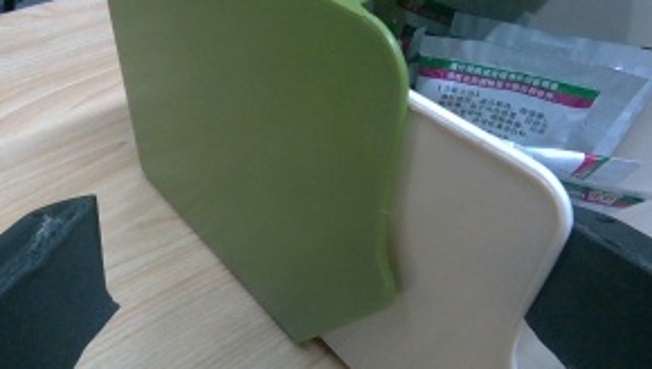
Can you tell how far pixel x=32, y=142 is from the camera?
10 inches
Between pixel x=57, y=190 and pixel x=342, y=124, which is further from where the shot was taken?
pixel x=57, y=190
Say which is more distant from the camera: pixel x=569, y=358 or pixel x=214, y=183.
pixel x=214, y=183
Depth to pixel x=524, y=246, please.
3 inches
depth of pixel x=372, y=41
4 inches
If you stretched a string from pixel x=342, y=124 straight to pixel x=569, y=358, how long would it be?
2 inches
What's the straight distance from pixel x=57, y=190 over to pixel x=214, y=183?
4 inches
Straight-line distance, pixel x=524, y=246 to pixel x=372, y=41?
2 inches
